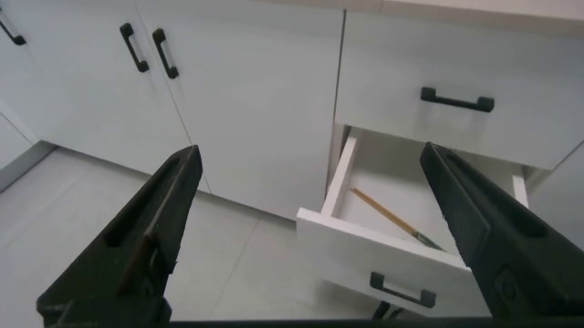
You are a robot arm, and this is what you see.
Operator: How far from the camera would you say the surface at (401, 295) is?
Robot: roughly 48.0 centimetres
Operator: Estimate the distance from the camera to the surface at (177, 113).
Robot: roughly 73.0 centimetres
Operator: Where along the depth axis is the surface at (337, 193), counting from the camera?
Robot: roughly 51.8 centimetres
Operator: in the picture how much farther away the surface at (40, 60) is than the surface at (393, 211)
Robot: roughly 13.3 centimetres
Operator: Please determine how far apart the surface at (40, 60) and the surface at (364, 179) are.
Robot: roughly 86.1 centimetres
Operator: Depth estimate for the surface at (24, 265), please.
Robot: roughly 96.2 centimetres
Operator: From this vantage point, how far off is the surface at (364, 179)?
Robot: roughly 70.1 centimetres
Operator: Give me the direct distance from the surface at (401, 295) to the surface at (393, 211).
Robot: roughly 20.3 centimetres
